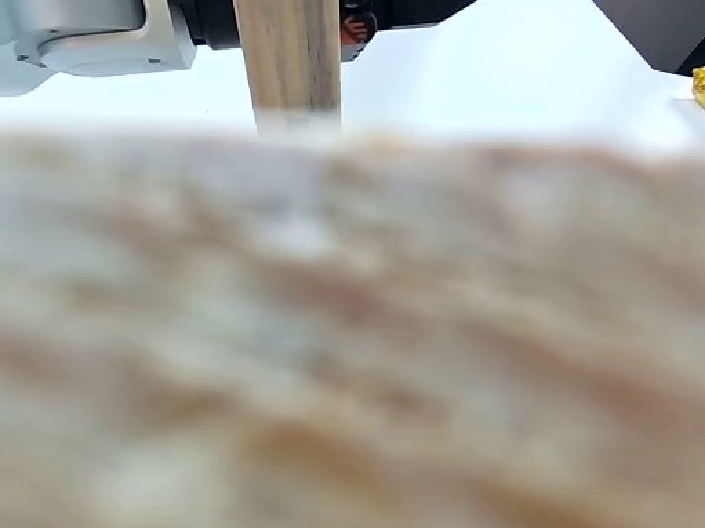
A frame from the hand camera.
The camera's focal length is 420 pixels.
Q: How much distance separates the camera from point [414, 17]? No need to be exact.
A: about 224 mm
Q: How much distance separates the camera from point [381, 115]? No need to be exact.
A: about 411 mm
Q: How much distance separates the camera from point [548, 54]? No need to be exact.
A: about 536 mm
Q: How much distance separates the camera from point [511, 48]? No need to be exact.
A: about 529 mm
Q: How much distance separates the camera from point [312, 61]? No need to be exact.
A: about 191 mm
